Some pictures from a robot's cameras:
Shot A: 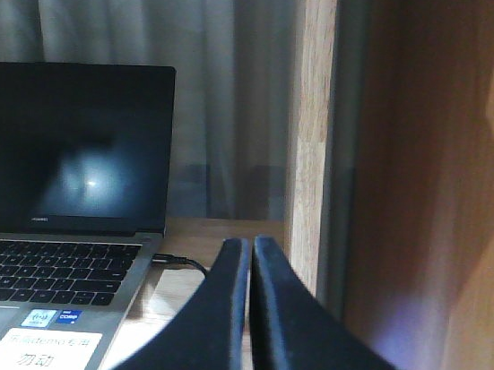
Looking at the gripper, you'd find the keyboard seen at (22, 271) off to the left in this shot.
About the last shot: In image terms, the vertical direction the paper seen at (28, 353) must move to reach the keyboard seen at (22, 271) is up.
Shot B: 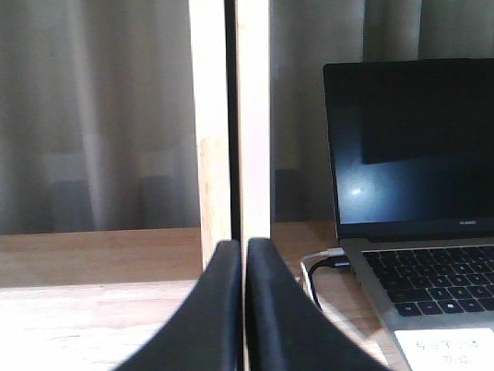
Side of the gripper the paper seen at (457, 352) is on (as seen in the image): right
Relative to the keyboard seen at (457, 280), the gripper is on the left.
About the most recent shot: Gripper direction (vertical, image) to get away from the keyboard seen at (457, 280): up.
